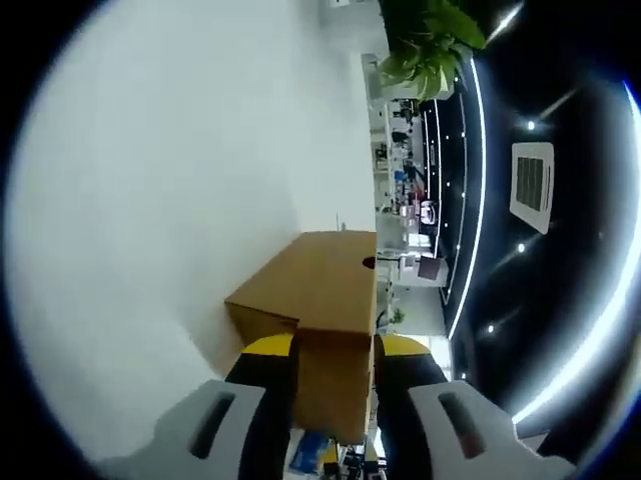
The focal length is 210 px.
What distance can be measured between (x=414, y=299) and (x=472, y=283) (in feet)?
7.993

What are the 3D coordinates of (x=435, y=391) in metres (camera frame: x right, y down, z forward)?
(0.036, 0.052, 0.055)

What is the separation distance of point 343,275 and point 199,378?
137mm

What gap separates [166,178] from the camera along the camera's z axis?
0.296 feet

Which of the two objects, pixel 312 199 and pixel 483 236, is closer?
pixel 312 199

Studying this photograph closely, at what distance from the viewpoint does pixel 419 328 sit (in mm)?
5203

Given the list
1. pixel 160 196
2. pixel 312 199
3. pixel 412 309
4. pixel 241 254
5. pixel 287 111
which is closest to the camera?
pixel 160 196

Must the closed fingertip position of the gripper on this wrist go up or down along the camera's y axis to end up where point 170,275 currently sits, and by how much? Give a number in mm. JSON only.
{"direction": "up", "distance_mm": 32}

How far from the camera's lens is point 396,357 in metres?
0.083

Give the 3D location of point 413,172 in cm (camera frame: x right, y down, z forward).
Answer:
(243.6, -216.8, 584.6)

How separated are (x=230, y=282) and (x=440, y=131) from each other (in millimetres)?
6533

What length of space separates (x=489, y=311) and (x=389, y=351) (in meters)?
4.438

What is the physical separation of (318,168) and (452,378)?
18.637 feet

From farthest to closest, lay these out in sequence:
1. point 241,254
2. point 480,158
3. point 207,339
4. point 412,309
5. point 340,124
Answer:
point 412,309 > point 480,158 > point 340,124 > point 241,254 > point 207,339

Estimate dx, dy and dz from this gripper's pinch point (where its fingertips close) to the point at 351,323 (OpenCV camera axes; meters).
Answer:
(0.013, -0.007, -0.014)

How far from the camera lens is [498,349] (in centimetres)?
251.4

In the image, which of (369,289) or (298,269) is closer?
(369,289)

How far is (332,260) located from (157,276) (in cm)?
14.1

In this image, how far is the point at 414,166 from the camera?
580.9 cm

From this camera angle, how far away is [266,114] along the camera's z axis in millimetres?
176

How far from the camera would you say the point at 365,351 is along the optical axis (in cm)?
10.4

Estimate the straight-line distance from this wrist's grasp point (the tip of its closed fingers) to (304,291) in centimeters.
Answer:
3.2

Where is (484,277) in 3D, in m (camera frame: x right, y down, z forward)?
(3.009, 0.669, 3.387)

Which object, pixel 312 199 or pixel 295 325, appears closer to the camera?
pixel 295 325

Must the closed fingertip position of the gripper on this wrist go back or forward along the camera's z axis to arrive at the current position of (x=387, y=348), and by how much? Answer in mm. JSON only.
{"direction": "back", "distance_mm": 34}

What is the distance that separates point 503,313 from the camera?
8.612ft

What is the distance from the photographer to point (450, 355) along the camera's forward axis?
14.173 ft
